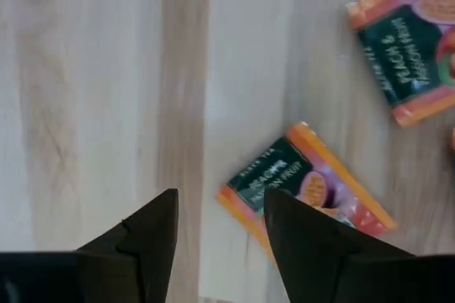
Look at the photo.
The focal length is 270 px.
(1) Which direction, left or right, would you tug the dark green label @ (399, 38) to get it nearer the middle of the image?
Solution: Left.
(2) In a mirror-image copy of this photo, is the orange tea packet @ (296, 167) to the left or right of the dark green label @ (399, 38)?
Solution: Right.
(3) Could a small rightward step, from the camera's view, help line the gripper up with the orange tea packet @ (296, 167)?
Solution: Yes.
